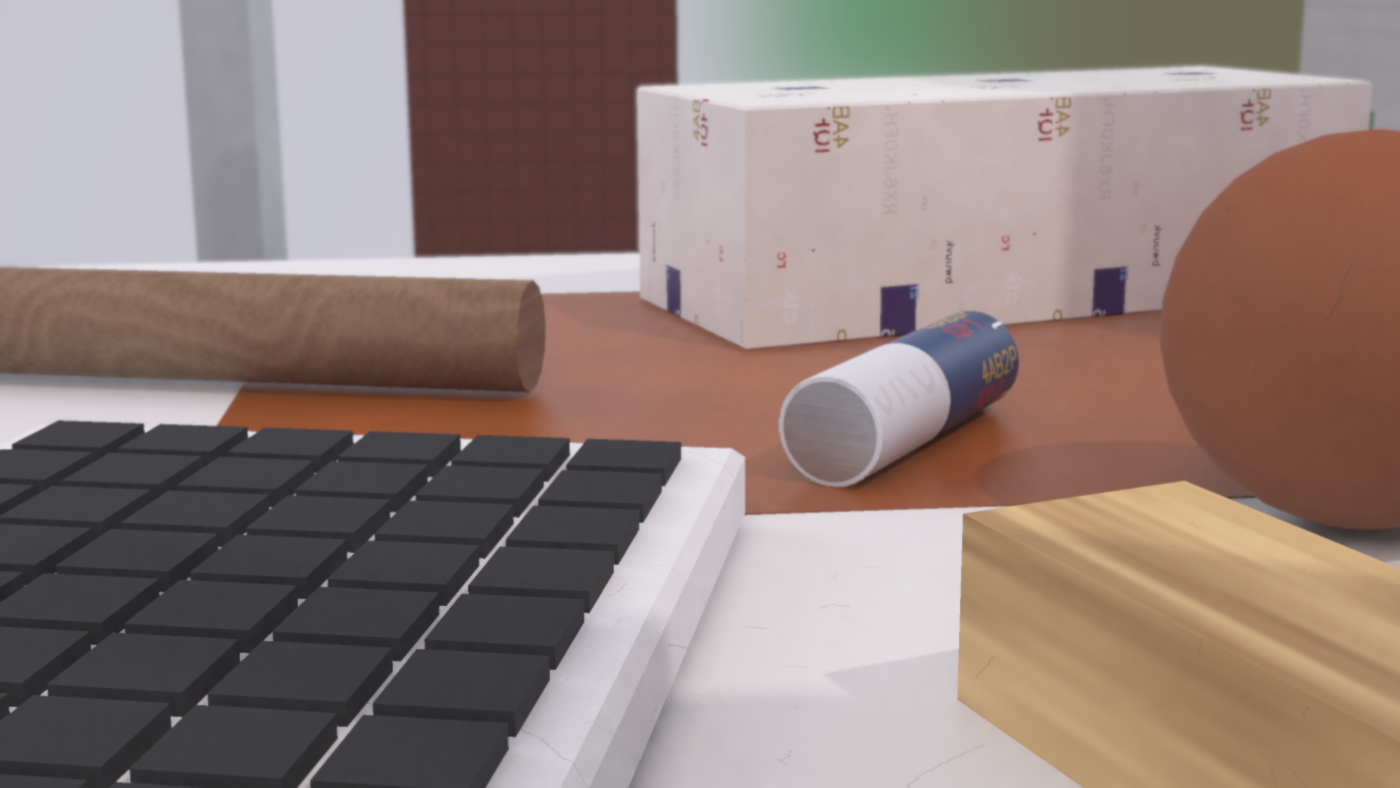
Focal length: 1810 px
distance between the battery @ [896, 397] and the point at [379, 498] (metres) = 0.104
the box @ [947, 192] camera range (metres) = 0.457
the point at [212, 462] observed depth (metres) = 0.291
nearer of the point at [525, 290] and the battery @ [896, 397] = battery @ [896, 397]
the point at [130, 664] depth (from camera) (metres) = 0.208
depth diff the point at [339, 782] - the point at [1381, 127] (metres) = -1.538
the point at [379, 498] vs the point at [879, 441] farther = point at [879, 441]
